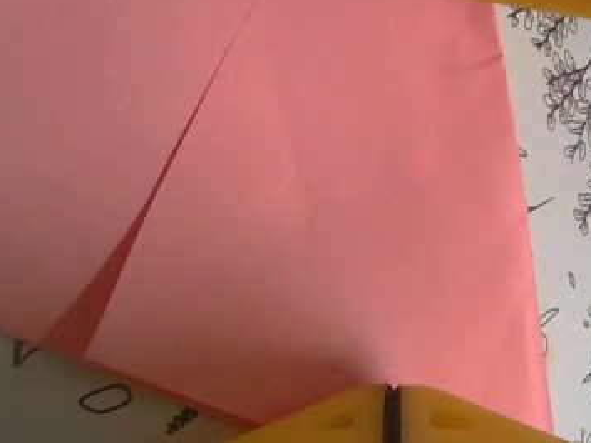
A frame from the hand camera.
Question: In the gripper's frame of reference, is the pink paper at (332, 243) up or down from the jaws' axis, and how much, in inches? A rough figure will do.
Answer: 1 in up

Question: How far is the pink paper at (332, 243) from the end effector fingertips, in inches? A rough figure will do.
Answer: 1 in

